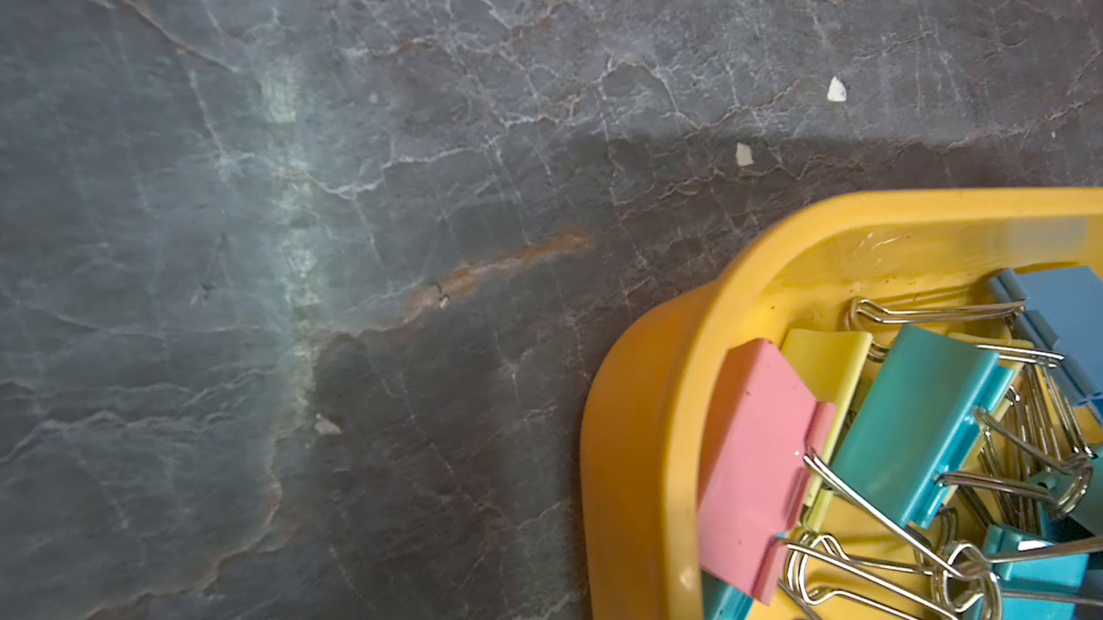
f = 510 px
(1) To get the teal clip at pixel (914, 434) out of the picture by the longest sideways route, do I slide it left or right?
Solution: Left.
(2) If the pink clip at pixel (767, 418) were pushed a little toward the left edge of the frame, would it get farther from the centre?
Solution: No.
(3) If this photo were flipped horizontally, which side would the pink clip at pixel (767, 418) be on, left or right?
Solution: Left.
